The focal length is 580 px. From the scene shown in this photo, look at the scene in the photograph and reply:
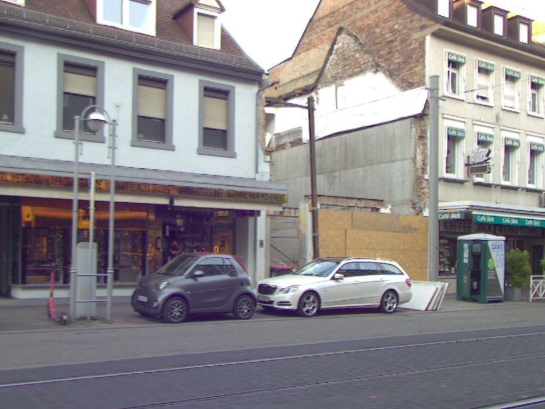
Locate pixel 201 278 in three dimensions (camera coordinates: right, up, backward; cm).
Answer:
(-164, -165, -1303)

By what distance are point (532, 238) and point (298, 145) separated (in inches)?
478

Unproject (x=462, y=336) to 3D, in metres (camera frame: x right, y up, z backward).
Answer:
(3.17, -2.15, -10.02)

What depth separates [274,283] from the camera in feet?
48.5

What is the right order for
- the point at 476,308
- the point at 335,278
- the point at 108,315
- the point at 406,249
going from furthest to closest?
the point at 406,249 → the point at 476,308 → the point at 335,278 → the point at 108,315

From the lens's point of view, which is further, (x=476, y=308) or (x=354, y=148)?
(x=354, y=148)

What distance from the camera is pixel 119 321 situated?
11809 mm

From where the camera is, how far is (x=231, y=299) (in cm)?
1351

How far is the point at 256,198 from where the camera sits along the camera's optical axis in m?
17.4

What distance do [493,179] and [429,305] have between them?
11.5m

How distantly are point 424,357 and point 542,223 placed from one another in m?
24.1

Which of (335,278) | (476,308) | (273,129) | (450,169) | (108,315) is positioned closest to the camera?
(108,315)

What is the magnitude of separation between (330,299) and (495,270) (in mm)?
8705

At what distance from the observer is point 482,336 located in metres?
10.0

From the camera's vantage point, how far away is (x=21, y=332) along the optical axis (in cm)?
986

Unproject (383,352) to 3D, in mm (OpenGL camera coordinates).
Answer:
(1521, -1975, -8124)

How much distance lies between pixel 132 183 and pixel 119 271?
3451mm

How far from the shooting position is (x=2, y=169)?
12.9 meters

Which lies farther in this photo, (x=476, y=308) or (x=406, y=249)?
(x=406, y=249)

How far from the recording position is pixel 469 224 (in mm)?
26239

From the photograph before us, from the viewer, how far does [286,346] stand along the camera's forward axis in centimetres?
839

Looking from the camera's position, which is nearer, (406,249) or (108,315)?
(108,315)

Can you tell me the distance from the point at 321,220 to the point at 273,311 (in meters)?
7.01
